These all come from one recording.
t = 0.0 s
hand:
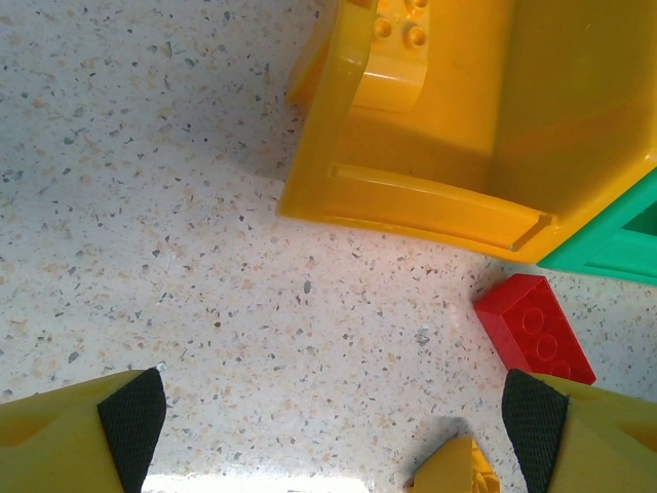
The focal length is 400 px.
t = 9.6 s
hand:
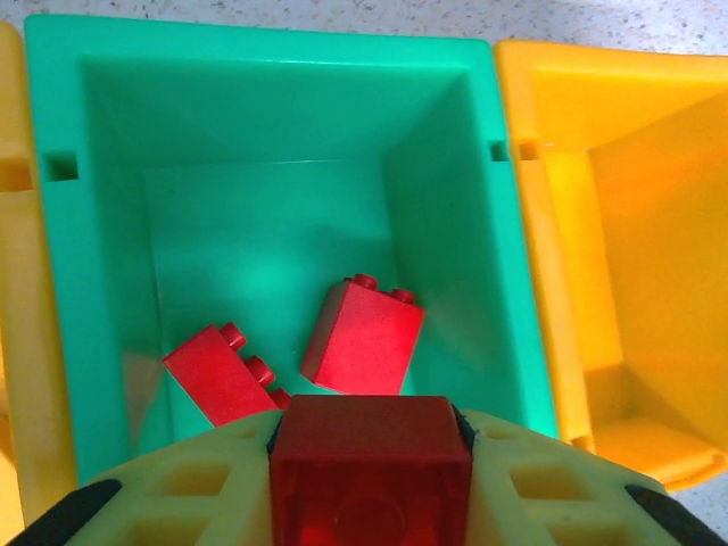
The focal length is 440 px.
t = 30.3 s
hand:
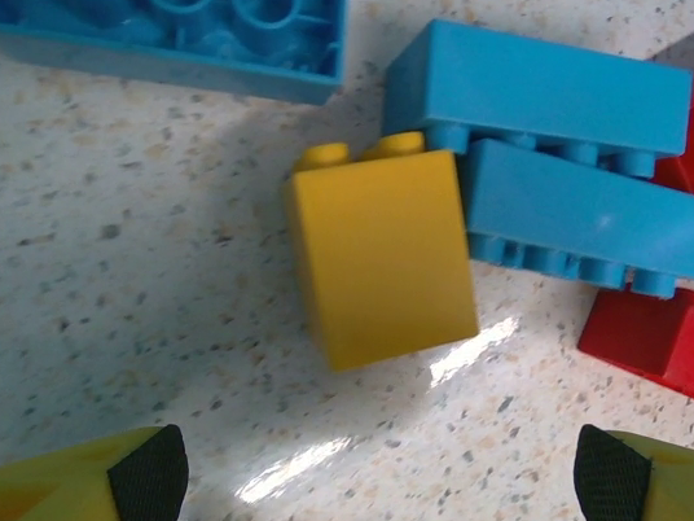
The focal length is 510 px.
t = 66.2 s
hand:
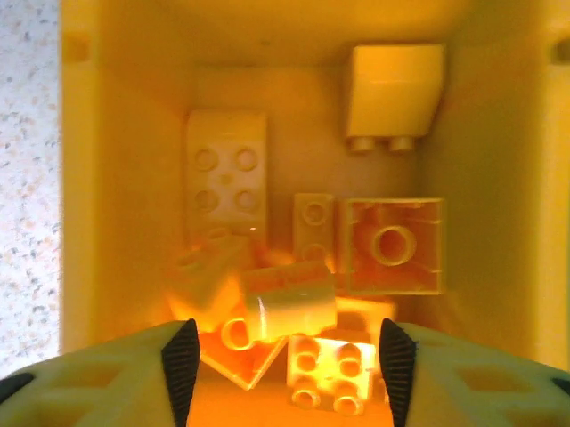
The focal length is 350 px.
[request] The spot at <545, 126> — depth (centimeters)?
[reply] 7.8
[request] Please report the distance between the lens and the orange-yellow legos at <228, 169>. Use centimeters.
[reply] 13.6
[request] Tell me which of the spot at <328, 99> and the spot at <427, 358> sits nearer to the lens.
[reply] spot at <427, 358>
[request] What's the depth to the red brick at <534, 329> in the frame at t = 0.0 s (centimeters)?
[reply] 18.9
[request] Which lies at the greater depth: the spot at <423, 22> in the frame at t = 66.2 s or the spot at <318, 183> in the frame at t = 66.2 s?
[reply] spot at <318, 183> in the frame at t = 66.2 s
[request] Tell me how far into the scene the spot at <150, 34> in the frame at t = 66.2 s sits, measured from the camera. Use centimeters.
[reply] 10.4
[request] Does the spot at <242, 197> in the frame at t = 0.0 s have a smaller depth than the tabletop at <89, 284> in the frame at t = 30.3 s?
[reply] Nope
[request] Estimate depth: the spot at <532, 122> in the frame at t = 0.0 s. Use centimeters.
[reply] 18.4
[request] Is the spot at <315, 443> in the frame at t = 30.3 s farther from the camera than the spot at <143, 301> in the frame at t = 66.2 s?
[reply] Yep
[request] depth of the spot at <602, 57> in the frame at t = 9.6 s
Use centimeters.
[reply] 14.4
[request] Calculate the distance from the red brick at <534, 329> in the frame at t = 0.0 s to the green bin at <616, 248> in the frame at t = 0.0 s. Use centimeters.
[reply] 5.1
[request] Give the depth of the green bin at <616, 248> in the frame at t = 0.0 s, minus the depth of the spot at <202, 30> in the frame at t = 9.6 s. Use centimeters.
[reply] 6.7
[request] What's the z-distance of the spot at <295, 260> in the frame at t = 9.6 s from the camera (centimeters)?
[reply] 18.4
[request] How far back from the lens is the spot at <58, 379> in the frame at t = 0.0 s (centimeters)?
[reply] 15.0
